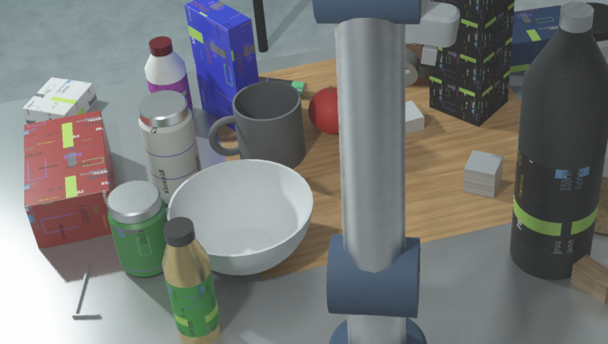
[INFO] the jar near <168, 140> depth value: 1.15 meters
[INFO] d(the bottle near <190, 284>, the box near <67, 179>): 0.27 meters
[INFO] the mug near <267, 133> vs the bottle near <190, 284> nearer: the bottle
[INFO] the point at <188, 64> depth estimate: 2.81 meters
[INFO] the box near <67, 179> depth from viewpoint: 1.17 meters
